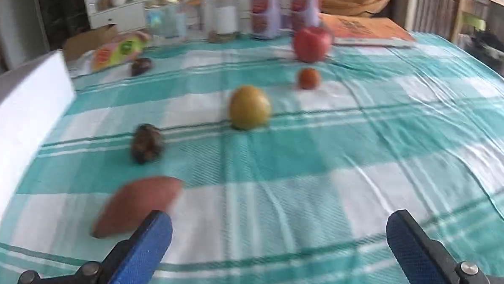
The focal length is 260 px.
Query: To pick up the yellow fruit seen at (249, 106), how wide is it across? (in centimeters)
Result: 4.6cm or so.
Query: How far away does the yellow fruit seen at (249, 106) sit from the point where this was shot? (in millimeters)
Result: 270mm, roughly.
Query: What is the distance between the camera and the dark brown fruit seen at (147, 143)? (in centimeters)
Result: 24.1cm.
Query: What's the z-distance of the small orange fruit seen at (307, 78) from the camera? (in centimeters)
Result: The depth is 35.3cm.
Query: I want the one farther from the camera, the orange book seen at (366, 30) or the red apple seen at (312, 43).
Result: the orange book
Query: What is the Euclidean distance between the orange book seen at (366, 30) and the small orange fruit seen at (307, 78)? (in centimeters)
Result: It's about 28.0cm.
